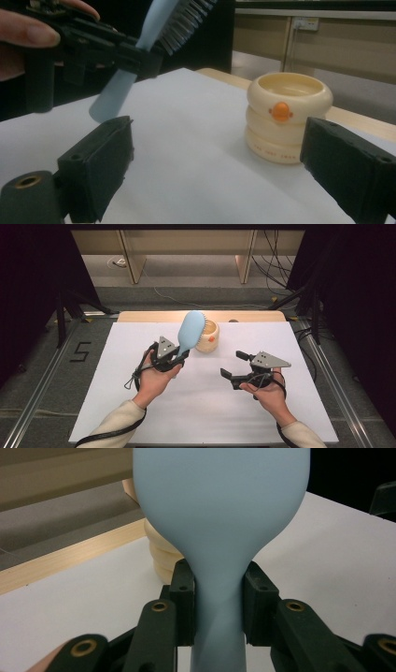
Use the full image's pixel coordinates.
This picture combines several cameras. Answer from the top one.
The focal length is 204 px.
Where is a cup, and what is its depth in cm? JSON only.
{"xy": [288, 116], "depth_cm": 23.0}
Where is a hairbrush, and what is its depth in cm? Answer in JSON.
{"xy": [154, 28], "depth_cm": 17.2}
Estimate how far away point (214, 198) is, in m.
0.236
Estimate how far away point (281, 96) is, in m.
0.236
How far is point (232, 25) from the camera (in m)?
1.353
